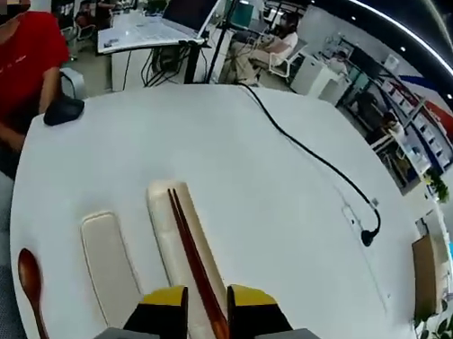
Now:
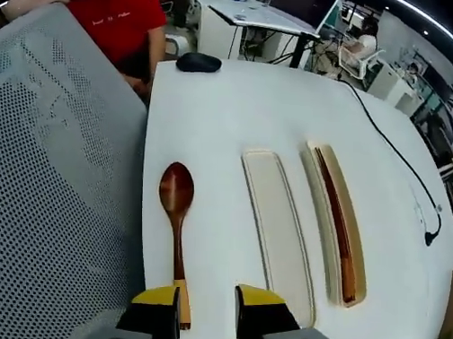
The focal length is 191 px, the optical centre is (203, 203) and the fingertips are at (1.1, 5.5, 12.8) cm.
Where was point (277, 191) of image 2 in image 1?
[117, 260]
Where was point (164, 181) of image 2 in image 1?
[19, 268]
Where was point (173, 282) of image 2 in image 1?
out of view
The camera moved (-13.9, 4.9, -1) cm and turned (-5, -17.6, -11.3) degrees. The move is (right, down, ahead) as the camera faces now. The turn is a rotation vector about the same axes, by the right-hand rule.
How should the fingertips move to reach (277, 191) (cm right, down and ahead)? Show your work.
Same point in image 1: (117, 260)
Lens distortion: too large to triangulate
Depth by eye ≈ 23.2 cm
Right of the camera ≈ 9.5 cm
Down from the camera ≈ -1.5 cm
From the fingertips = (right, down, depth) - fingertips = (9.5, -1.5, 23.2) - (1.1, 5.5, 12.8) = (8.4, -7.0, 10.4) cm
Between the fingers? no
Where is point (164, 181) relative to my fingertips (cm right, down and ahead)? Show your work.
Same point in image 1: (19, 268)
Lens distortion: too large to triangulate
Depth by eye ≈ 21.7 cm
Right of the camera = (x - centre x) · depth / focal length = (164 - 203) · 21.7 / 191 = -4.4 cm
Down from the camera = (y - centre y) · depth / focal length = (181 - 203) · 21.7 / 191 = -2.5 cm
From the fingertips = (right, down, depth) - fingertips = (-4.4, -2.5, 21.7) - (1.1, 5.5, 12.8) = (-5.5, -8.0, 8.9) cm
Between the fingers? no
